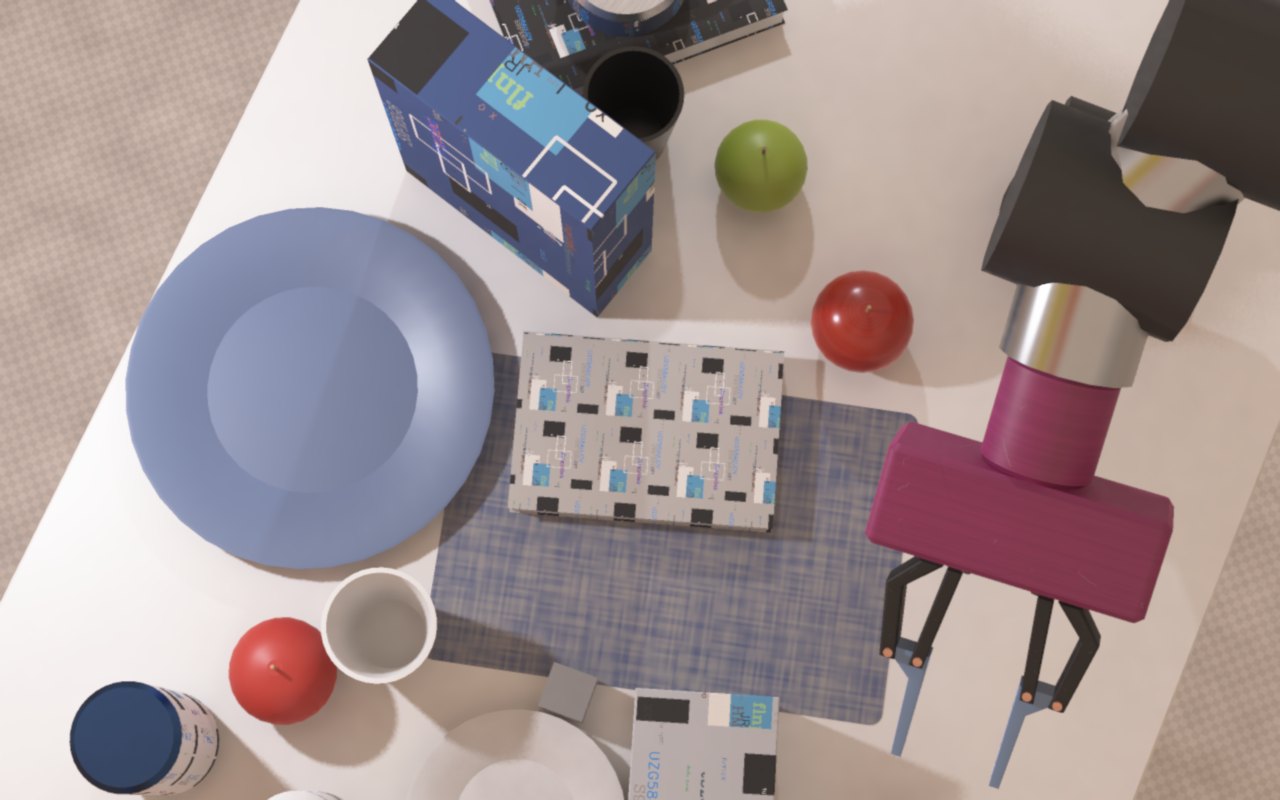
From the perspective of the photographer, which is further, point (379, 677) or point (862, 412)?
point (862, 412)

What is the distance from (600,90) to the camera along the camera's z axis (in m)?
1.364

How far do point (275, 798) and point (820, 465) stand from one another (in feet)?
1.345

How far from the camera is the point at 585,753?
132.3 cm

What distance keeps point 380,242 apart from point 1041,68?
0.466 meters

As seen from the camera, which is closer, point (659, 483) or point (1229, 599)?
point (659, 483)

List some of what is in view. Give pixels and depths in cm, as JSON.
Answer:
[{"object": "block", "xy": [568, 692], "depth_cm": 131.5}, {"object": "can", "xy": [143, 739], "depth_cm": 121.7}]

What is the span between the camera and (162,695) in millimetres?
1225

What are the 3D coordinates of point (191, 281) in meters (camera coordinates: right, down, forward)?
(-0.297, -0.078, 1.379)

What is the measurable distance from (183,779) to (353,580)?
0.159 m

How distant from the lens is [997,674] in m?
1.349

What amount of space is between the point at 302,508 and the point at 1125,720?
1.806 feet

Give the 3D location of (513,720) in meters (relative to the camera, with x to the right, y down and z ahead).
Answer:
(-0.081, 0.204, 1.326)

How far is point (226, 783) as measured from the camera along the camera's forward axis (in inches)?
52.46

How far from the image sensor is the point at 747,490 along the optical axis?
1350 millimetres

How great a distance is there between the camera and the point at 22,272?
93.20 inches

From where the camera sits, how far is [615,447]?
135.4cm
